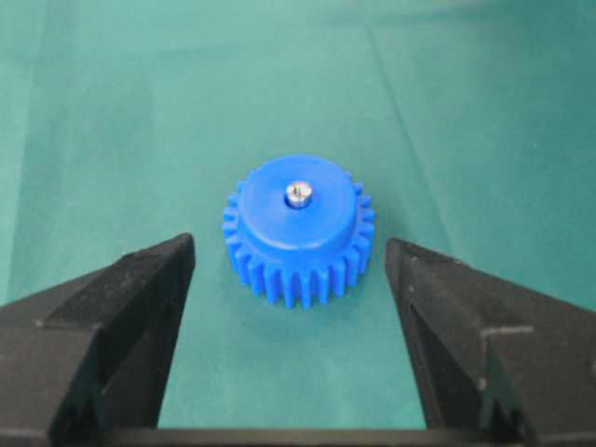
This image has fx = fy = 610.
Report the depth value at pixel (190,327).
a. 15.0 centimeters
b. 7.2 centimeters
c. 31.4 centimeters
c.
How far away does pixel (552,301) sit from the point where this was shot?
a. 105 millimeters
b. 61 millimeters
a.
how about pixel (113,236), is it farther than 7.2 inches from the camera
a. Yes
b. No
a.
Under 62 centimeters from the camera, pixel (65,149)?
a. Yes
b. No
a.
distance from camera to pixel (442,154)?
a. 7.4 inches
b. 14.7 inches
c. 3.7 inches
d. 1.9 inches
b.
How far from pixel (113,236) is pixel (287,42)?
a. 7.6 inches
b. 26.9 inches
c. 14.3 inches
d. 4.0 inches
a.
